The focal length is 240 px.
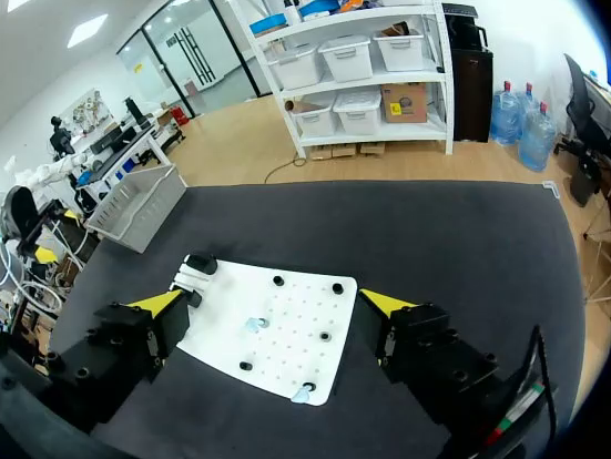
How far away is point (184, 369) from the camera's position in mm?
258

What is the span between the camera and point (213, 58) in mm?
2790

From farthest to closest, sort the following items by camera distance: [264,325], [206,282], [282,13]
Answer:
[282,13], [206,282], [264,325]

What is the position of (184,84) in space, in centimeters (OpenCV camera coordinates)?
(-213.9, -262.2, 324.2)

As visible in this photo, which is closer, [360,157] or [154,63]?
[360,157]

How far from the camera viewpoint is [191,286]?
0.342 meters

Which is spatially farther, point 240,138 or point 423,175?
point 240,138

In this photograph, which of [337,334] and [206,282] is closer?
[337,334]

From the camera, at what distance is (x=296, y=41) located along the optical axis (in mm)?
1408

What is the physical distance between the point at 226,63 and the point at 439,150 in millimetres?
3324

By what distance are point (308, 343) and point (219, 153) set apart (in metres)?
2.567

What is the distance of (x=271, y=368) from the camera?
236 millimetres

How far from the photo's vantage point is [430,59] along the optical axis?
117.1 cm

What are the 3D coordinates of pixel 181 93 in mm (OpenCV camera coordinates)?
(-2264, -2525, 3379)

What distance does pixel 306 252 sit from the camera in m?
0.336

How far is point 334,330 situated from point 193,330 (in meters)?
0.199

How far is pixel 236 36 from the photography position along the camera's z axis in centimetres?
242.8

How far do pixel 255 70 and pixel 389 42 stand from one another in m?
2.733

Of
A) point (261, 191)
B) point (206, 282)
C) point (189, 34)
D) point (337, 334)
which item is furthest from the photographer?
point (189, 34)

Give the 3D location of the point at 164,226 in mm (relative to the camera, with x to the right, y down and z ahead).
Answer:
(-333, -2, 487)

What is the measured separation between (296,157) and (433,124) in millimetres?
1125

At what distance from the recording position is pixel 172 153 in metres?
2.994

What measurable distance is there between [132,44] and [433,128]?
492.5 centimetres
